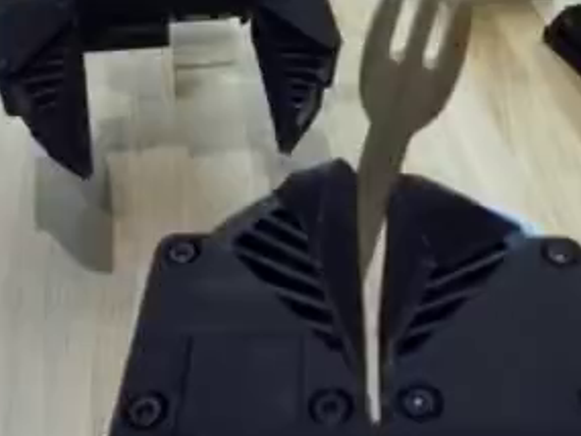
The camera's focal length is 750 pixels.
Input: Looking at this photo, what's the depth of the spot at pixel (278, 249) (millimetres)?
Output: 151 mm.
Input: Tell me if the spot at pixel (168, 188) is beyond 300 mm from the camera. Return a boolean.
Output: True
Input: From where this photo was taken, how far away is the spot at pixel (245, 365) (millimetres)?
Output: 122 mm.
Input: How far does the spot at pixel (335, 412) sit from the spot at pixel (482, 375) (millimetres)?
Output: 24 mm.
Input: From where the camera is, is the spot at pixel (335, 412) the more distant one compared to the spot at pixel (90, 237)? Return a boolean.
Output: False
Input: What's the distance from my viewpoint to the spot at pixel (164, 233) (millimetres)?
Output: 449 mm.
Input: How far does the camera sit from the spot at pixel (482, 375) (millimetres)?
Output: 119 mm.
